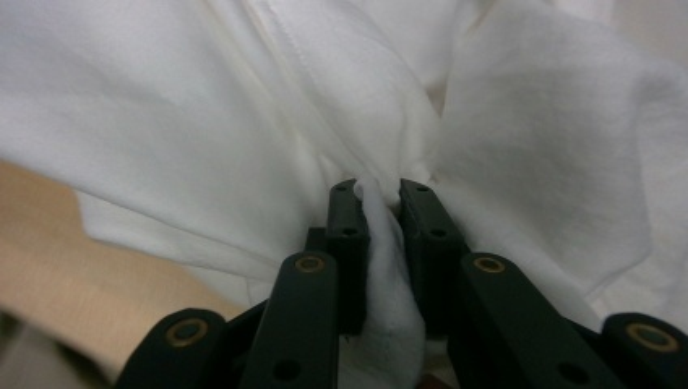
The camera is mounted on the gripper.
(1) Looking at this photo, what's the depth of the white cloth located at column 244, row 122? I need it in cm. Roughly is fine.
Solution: Its depth is about 12 centimetres.
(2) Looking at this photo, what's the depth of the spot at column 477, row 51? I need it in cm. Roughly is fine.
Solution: Its depth is about 15 centimetres.
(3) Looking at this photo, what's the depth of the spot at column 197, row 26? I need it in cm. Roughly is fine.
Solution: Its depth is about 12 centimetres.
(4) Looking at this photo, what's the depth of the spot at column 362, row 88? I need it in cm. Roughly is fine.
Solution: Its depth is about 13 centimetres.
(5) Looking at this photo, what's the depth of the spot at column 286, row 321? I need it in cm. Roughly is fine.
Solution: Its depth is about 6 centimetres.
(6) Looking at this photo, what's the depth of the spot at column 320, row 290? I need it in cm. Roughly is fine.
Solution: Its depth is about 6 centimetres.
